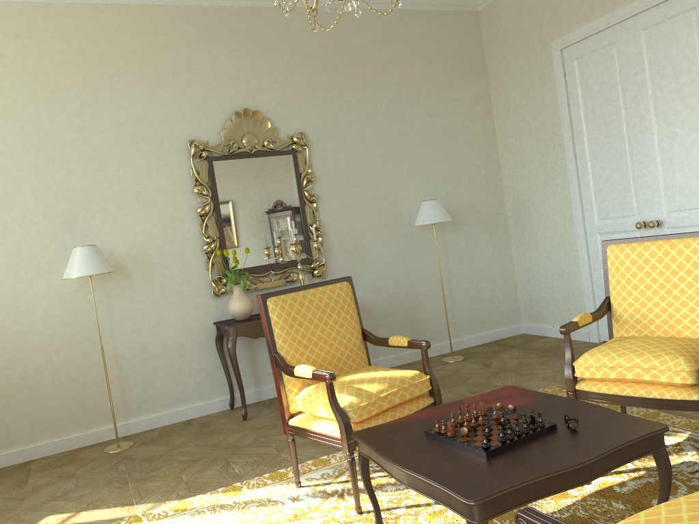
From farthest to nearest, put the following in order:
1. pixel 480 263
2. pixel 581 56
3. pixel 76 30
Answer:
1. pixel 480 263
2. pixel 581 56
3. pixel 76 30

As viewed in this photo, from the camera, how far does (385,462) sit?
2.34m

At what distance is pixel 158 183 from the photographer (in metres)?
5.06

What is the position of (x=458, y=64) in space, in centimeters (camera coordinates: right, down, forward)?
(114, -206, 632)

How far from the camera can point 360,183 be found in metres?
5.83

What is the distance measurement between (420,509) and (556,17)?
4.58 m

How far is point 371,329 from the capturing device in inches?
230

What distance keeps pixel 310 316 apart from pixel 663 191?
10.4 feet

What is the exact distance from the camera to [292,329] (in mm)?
3345

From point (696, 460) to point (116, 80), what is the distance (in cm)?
478

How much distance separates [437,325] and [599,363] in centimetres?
317

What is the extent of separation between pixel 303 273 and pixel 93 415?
6.88 feet

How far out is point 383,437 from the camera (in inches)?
98.6

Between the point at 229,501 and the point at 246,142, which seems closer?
the point at 229,501

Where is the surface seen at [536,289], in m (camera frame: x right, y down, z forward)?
(1.95, 0.29, 6.30)

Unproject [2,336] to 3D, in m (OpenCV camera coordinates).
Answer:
(-2.62, 0.56, 4.57)

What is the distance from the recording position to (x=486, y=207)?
6.43 meters

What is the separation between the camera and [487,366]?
540cm

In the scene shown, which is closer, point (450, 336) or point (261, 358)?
point (261, 358)

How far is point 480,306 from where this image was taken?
251 inches

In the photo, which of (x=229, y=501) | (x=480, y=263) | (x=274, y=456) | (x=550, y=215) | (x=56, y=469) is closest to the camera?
(x=229, y=501)

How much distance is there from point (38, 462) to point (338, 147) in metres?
3.63

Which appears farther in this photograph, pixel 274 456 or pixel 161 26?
pixel 161 26
